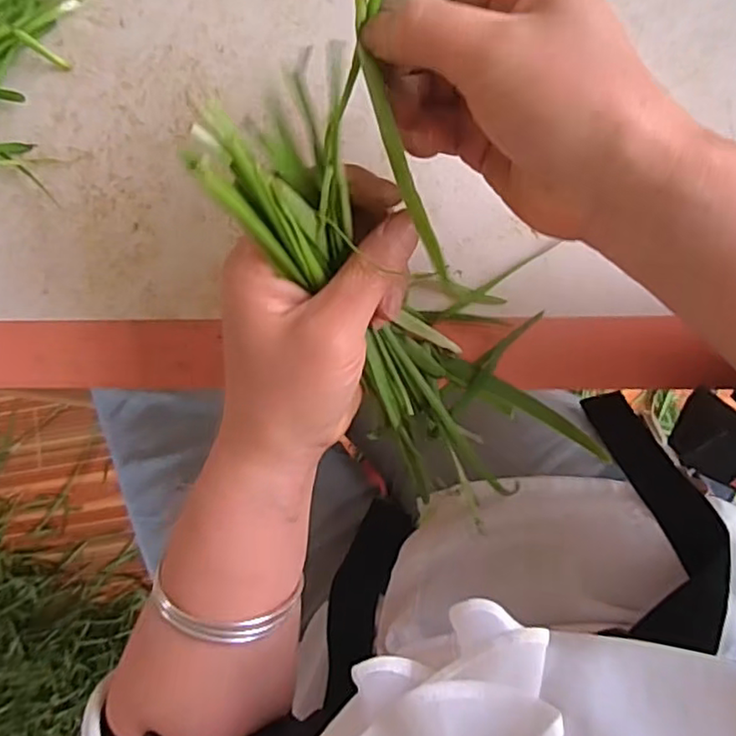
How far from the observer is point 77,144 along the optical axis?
330 millimetres

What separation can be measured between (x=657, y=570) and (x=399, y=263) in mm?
220

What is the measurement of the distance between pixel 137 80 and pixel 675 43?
27.0cm

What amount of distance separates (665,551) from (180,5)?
388mm

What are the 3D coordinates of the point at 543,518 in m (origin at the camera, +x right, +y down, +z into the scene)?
(0.105, 0.087, 0.380)

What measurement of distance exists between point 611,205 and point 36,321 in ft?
0.919

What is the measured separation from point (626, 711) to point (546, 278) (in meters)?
0.173

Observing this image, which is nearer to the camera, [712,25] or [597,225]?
[597,225]

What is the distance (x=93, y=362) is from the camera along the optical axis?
32.6 centimetres

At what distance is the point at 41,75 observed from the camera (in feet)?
1.075

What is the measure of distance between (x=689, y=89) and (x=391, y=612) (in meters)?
0.308

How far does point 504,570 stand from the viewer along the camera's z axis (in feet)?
1.149

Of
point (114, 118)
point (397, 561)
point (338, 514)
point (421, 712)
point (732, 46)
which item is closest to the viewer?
point (421, 712)

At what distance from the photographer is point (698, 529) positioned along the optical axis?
1.155 feet

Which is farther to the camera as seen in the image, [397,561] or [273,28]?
[397,561]

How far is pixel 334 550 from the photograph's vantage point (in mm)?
460

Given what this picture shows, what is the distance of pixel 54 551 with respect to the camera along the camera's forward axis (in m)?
1.128

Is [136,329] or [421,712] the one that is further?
[136,329]

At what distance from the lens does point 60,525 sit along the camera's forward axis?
112.4cm

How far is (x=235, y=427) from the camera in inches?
10.37

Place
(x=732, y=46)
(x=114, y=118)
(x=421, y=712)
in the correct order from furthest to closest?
1. (x=114, y=118)
2. (x=732, y=46)
3. (x=421, y=712)

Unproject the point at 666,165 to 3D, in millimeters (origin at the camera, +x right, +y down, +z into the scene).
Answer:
(92, -63, 184)

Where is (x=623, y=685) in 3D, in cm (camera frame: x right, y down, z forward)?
(8.5, 10.3, 21.5)
